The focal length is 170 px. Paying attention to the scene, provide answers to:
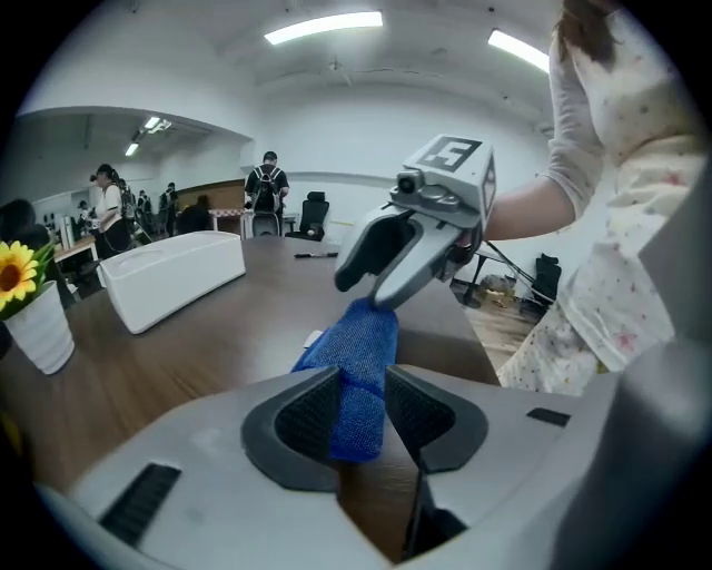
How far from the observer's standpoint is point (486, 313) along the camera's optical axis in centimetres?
195.6

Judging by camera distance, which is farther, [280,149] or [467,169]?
[280,149]

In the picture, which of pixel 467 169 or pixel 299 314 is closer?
pixel 467 169

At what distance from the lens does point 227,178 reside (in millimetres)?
2577

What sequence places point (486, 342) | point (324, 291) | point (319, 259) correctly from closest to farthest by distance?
point (324, 291) → point (319, 259) → point (486, 342)

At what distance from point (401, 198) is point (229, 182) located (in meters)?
4.199

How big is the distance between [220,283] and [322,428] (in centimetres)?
32.6

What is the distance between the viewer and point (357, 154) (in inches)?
85.84

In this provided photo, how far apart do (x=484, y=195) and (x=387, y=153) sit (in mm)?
2736

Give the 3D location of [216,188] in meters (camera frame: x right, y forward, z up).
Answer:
(-3.117, 2.727, 2.105)

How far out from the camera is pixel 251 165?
7.757ft

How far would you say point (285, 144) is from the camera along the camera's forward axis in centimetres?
225.2

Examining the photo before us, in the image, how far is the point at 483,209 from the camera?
0.126m

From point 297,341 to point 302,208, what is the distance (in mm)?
3037

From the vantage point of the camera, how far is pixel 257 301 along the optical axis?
0.259 metres

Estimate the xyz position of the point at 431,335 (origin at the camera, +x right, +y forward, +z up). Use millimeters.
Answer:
(109, 237, -77)

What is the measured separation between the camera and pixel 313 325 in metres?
0.228
